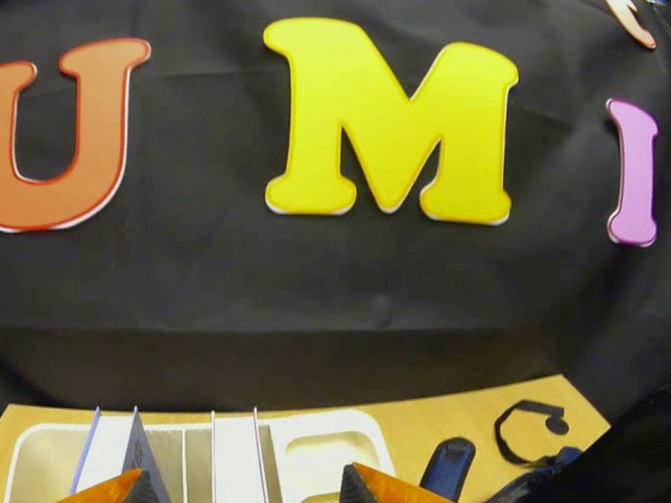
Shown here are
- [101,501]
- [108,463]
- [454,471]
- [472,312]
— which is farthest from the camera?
[472,312]

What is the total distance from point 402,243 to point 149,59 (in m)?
0.370

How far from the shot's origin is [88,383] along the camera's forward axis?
438 mm

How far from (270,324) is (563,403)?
1.898 feet

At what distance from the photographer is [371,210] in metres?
0.434

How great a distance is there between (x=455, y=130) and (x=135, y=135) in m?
0.354

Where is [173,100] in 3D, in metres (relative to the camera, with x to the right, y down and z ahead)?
(-0.155, -0.187, 0.343)

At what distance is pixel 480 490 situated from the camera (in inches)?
15.37

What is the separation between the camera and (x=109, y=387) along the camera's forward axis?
45.0 centimetres

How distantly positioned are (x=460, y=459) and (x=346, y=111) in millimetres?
517

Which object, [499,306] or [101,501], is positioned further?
[499,306]

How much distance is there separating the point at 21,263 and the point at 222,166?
0.279 meters

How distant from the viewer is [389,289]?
0.476 metres

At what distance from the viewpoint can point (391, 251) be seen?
1.500 ft

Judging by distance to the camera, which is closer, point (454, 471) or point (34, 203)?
point (34, 203)

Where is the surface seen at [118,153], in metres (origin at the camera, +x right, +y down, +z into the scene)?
(-0.219, -0.129, 0.344)

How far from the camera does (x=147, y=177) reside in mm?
362

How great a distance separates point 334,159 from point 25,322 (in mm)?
450

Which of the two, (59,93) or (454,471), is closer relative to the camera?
(59,93)

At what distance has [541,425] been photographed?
1.700 feet

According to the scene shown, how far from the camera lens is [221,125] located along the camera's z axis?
1.201 feet

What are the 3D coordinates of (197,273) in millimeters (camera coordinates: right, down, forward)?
(-156, 26, 412)

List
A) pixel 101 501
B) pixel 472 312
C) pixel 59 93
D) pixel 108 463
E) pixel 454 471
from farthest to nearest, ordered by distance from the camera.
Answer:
pixel 472 312, pixel 454 471, pixel 59 93, pixel 108 463, pixel 101 501
